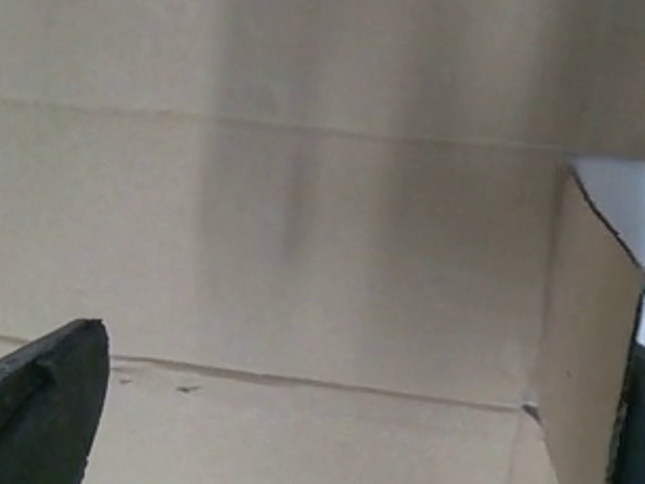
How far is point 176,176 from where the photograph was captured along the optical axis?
0.610 feet

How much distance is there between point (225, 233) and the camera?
18.8 cm

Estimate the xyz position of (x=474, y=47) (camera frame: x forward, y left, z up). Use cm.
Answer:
(16.2, -3.0, 3.8)

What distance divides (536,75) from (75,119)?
3.95 inches

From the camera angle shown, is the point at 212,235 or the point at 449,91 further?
the point at 212,235

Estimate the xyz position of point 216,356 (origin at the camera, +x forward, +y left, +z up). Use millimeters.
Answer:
(200, 25, -27)

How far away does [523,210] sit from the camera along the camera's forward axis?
0.562 feet

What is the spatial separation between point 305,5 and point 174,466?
4.78 inches

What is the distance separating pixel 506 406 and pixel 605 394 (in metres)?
0.06

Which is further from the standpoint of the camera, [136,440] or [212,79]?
[136,440]

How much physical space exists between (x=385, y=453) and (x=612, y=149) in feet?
0.29

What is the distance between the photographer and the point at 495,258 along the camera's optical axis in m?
0.18

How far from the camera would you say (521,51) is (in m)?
0.16

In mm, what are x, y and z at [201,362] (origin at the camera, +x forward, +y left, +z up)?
(202, 29, -29)

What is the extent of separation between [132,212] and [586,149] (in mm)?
101

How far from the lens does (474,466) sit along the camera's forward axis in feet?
0.64

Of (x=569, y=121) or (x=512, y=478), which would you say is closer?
(x=569, y=121)

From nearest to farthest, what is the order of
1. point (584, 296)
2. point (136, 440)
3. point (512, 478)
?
1. point (584, 296)
2. point (512, 478)
3. point (136, 440)

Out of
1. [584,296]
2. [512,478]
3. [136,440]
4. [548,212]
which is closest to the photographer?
[584,296]

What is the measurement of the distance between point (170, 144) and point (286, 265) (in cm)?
3.7

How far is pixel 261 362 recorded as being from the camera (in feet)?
0.65

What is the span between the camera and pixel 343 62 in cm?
16.9

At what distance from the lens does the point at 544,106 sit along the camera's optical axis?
0.16m
